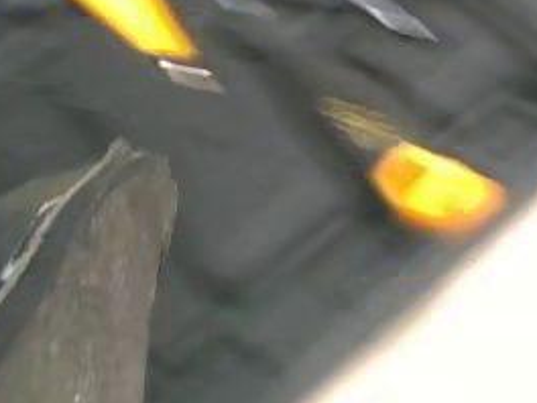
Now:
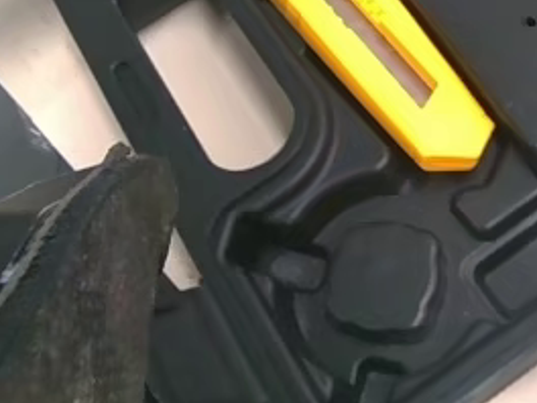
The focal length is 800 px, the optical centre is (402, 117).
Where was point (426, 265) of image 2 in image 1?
hidden
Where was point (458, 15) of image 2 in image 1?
[139, 136]
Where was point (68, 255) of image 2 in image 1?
on the gripper
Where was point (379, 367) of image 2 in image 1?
out of view
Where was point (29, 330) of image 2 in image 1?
on the gripper
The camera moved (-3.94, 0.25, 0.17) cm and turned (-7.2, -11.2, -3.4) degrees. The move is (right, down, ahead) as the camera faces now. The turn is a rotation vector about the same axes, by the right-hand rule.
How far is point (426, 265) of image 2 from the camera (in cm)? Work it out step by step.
Match in image 1: hidden, so can't triangulate
Estimated depth ≈ 17.6 cm
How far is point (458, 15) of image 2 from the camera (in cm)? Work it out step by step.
Match in image 1: (139, 136)
Lens distortion: small
With the camera's turn undone = (139, 136) rotated by (7.2, 11.2, 3.4) degrees = (305, 26)
Parallax in x = 305 - 458 = -153 px
Pixels from centre = 305 - 402 = -97 px
Depth = (focal length · move right - pixels from centre · move ahead) / parallax = (800 · (-3.94) - (-97) · 0.17) / (-153) = (-3152 - (-16.49)) / (-153) = -3135.51 / (-153) = 20.5 cm
